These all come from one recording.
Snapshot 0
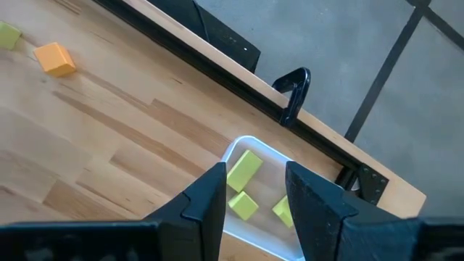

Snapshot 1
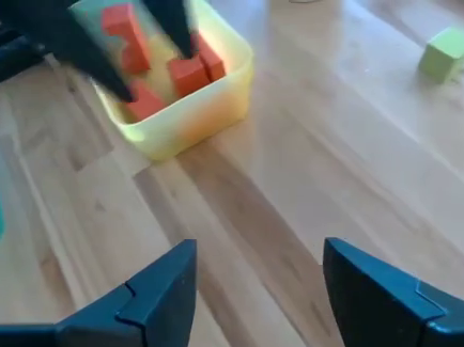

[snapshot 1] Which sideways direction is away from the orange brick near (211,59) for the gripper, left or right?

right

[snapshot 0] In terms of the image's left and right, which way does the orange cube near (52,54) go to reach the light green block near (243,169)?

right

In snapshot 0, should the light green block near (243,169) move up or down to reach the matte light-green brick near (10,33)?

up

